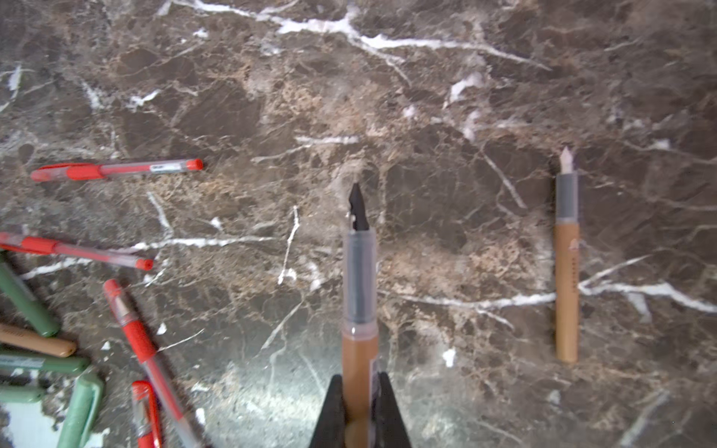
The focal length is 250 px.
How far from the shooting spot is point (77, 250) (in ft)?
0.653

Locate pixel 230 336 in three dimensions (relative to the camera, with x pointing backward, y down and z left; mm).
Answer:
(-190, 80, 95)

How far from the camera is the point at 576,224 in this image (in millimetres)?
154

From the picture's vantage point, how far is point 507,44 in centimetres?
17.4

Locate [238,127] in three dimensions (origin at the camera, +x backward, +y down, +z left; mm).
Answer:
(-196, -71, 92)

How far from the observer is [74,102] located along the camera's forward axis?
0.216 metres

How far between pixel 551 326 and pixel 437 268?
7.9cm

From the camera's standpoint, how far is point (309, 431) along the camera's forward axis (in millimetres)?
180

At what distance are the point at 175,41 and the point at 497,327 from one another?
32.0 centimetres

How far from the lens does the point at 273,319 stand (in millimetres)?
187

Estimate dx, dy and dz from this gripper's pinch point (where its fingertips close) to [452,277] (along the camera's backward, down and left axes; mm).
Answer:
(-77, -17, -66)

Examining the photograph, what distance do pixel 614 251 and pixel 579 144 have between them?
0.224 feet

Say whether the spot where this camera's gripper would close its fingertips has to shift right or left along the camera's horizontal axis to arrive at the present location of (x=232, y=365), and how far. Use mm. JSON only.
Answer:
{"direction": "left", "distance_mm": 92}

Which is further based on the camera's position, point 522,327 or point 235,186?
point 235,186

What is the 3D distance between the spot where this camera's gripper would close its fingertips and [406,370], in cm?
9.7

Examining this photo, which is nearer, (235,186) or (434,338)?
(434,338)

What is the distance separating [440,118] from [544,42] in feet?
0.274

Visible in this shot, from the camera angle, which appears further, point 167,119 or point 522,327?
point 167,119

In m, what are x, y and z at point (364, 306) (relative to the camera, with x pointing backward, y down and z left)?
(-0.079, 0.024, -0.003)

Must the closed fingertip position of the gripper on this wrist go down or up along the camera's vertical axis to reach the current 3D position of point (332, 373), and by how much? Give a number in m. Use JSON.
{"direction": "down", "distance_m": 0.049}

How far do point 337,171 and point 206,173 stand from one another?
0.105 metres

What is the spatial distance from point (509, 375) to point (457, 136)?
6.05 inches

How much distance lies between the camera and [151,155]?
20.5 cm

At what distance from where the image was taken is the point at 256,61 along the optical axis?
19.7 centimetres

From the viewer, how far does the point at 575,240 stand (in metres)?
0.153
